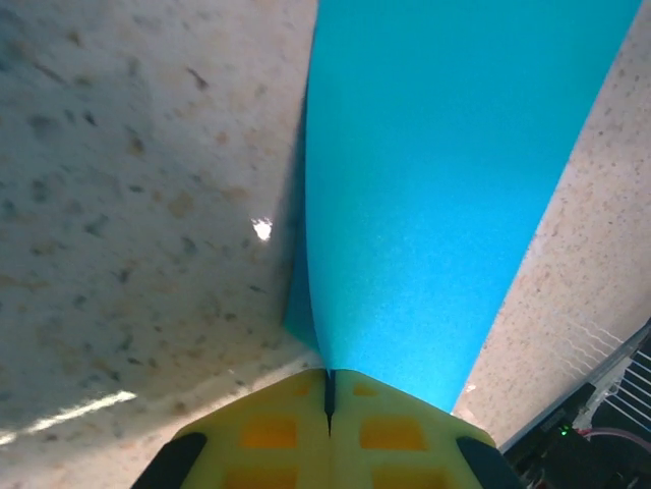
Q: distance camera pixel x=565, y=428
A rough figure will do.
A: 41 centimeters
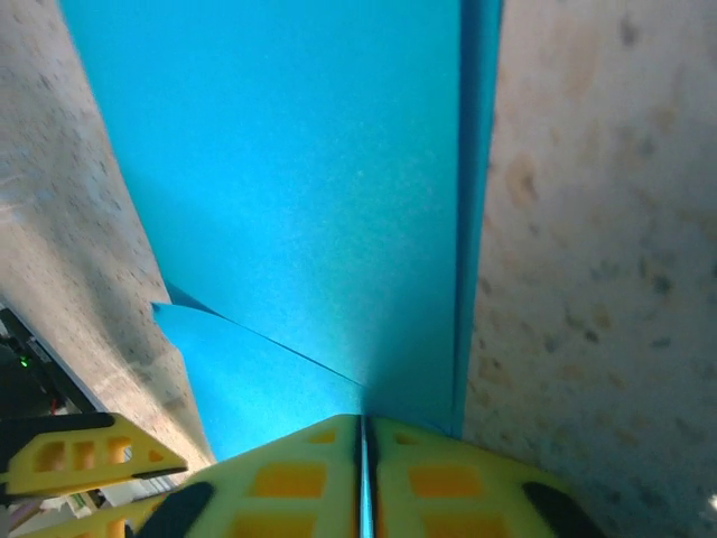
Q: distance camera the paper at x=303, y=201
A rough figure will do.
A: 7 centimeters
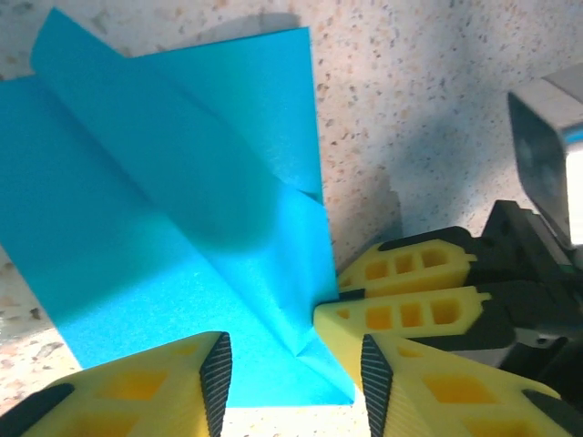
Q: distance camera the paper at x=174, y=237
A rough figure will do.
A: 10 centimeters
